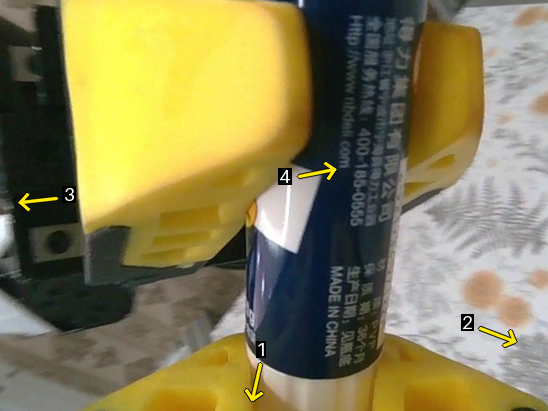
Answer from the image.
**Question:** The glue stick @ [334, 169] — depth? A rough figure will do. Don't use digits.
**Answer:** six centimetres

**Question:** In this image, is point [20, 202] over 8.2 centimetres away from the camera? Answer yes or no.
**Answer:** yes

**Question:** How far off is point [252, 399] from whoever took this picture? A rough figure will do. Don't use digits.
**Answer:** eight centimetres

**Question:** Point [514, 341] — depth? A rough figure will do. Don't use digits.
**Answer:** thirty-nine centimetres

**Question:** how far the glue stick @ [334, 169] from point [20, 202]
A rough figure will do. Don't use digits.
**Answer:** nine centimetres

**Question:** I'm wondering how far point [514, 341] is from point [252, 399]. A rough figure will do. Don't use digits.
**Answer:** thirty-nine centimetres

